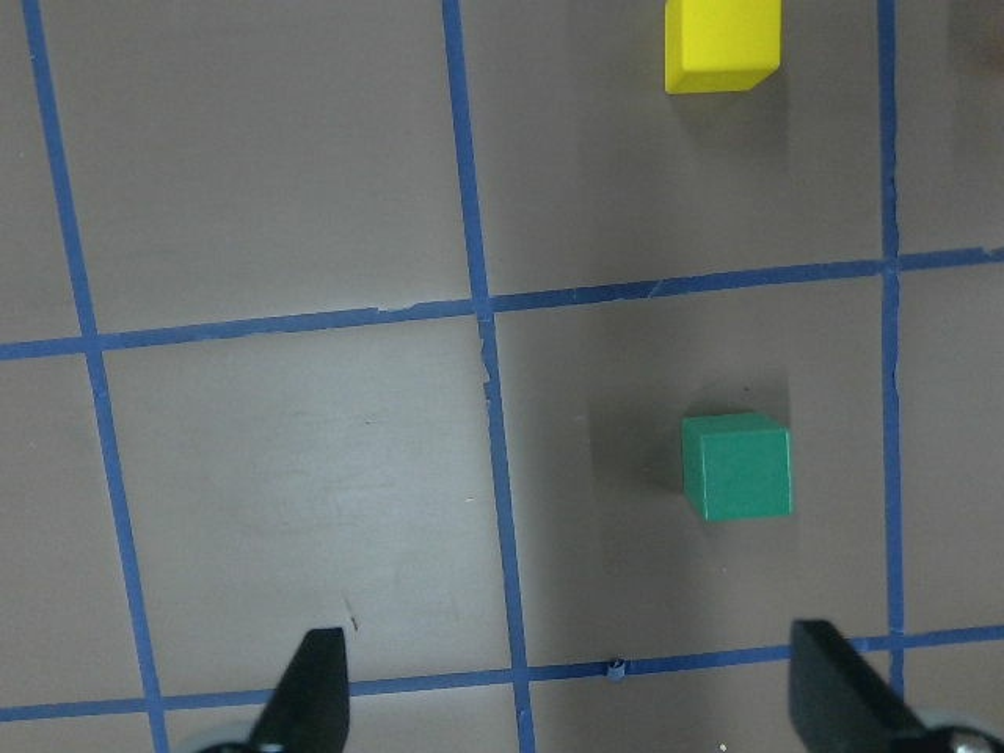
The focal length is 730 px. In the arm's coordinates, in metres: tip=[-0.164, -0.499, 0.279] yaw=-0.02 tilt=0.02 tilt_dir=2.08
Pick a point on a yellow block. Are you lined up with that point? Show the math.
Yellow block: pixel (723, 43)
Spot straight below the gripper: (534, 426)
Gap right in the picture ≈ 0.098 m
Gap up in the picture ≈ 0.203 m
Picture right, in the arm's axes = (cos(yaw), sin(yaw)) = (cos(-0.02), sin(-0.02)) = (1.000, -0.020)
Picture up, in the arm's axes = (-sin(yaw), cos(yaw)) = (0.020, 1.000)
Move = gap right × picture right + gap up × picture up = 0.098 × (1.000, -0.020) + 0.203 × (0.020, 1.000) = (0.102, 0.201) m
New position = tip + move = (-0.164, -0.499) + (0.102, 0.201) = (-0.062, -0.298) m
Length of the move = √(0.102² + 0.201²) = 0.225 m
Lined up (within 0.02 m)? 0.225 ≥ 0.02, so no
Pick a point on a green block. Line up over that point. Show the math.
Green block: pixel (738, 455)
Spot straight below the gripper: (534, 426)
Gap right in the picture ≈ 0.109 m
Gap up in the picture ≈ -0.010 m
Picture right, in the arm's axes = (cos(yaw), sin(yaw)) = (cos(-0.02), sin(-0.02)) = (1.000, -0.020)
Picture up, in the arm's axes = (-sin(yaw), cos(yaw)) = (0.020, 1.000)
Move = gap right × picture right + gap up × picture up = 0.109 × (1.000, -0.020) + (-0.010) × (0.020, 1.000) = (0.109, -0.012) m
New position = tip + move = (-0.164, -0.499) + (0.109, -0.012) = (-0.055, -0.511) m
Length of the move = √(0.109² + (-0.012)²) = 0.110 m
Lined up before the move (within 0.02 m)? 0.110 ≥ 0.02, so no
